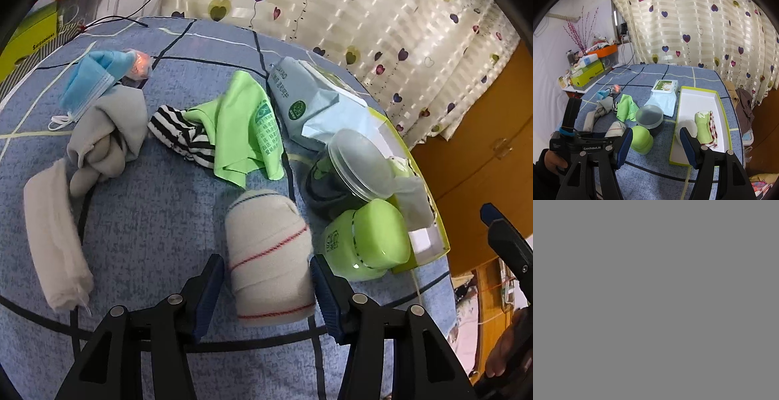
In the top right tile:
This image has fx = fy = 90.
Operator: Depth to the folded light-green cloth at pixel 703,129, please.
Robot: 208 millimetres.
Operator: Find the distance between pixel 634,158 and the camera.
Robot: 206 millimetres.
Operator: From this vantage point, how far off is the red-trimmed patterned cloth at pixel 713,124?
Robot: 204 millimetres.
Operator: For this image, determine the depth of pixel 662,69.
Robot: 578 millimetres.
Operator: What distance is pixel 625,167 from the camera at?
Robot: 185 millimetres.
